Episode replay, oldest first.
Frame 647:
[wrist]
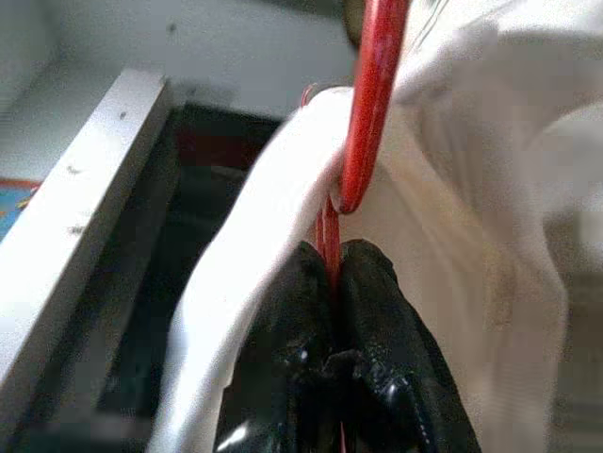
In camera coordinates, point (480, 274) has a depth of 14.0 centimeters.
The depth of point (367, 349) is 6.2 centimeters.
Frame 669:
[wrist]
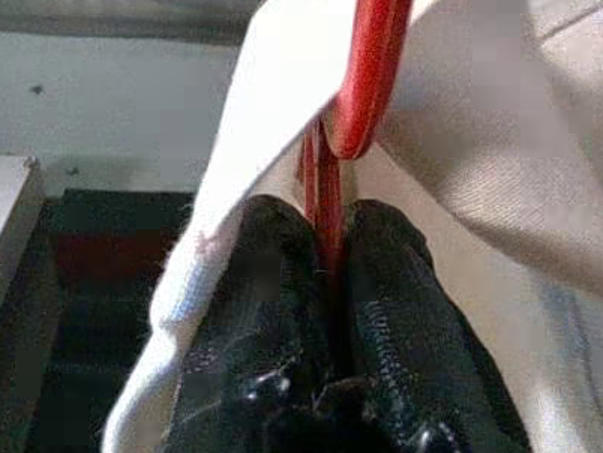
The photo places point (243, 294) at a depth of 7.0 centimeters.
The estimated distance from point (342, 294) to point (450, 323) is 1.4 centimeters.
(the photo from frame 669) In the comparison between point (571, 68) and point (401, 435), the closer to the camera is point (401, 435).
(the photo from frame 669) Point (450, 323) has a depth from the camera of 6.9 centimeters.
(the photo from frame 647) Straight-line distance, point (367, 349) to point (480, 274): 9.5 centimeters.
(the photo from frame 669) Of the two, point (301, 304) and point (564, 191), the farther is point (564, 191).
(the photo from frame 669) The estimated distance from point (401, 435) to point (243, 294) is 2.2 centimeters.
